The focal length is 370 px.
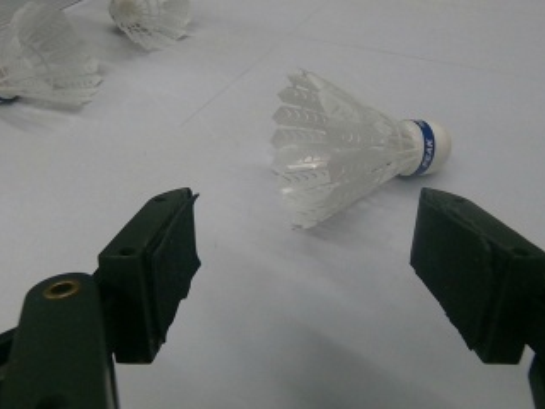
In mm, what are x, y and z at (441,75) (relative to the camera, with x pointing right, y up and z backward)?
(112, 85, -243)

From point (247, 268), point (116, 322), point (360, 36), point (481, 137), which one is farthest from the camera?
point (360, 36)

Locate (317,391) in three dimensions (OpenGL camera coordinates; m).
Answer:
(0.015, -0.060, -0.118)

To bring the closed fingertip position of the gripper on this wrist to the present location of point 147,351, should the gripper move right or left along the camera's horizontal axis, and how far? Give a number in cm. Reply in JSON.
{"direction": "left", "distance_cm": 3.4}

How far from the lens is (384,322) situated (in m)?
0.132

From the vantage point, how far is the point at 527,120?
0.677 ft

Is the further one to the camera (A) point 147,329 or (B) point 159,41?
(B) point 159,41

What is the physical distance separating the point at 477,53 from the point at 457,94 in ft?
0.194

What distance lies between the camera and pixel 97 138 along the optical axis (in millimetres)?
222

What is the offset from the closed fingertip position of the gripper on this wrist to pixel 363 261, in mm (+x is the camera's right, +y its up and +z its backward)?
(27, -15, -37)

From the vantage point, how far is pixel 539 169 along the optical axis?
0.179 m

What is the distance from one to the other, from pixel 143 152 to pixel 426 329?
0.548 feet

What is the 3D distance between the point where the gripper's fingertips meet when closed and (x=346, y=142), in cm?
4.3

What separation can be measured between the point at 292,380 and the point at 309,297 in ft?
0.102

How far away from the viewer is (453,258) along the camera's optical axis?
0.286 feet

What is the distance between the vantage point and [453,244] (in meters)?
0.087

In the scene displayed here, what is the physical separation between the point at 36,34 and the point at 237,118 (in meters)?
0.138

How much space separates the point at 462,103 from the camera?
221mm

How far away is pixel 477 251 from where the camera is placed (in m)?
0.079

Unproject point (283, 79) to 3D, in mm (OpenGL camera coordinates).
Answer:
(8, 86, -253)

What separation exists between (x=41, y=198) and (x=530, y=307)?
0.684 feet

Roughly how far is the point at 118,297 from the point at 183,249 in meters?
0.022

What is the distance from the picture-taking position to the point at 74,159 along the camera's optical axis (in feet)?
0.689

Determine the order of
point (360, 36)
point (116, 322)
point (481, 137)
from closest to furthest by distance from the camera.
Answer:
1. point (116, 322)
2. point (481, 137)
3. point (360, 36)

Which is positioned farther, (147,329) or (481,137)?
(481,137)

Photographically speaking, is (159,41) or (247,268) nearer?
(247,268)

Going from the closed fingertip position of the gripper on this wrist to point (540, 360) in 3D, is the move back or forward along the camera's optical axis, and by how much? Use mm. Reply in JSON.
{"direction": "back", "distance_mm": 44}
